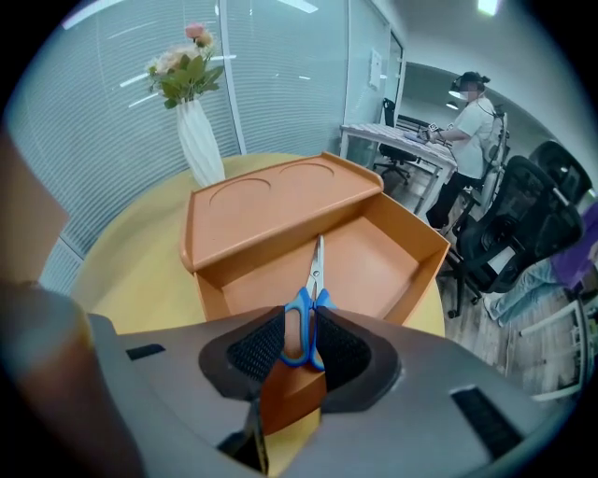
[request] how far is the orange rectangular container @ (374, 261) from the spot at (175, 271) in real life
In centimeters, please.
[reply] Going straight from the spot at (175, 271) to the orange rectangular container @ (374, 261) covers 29.4cm.
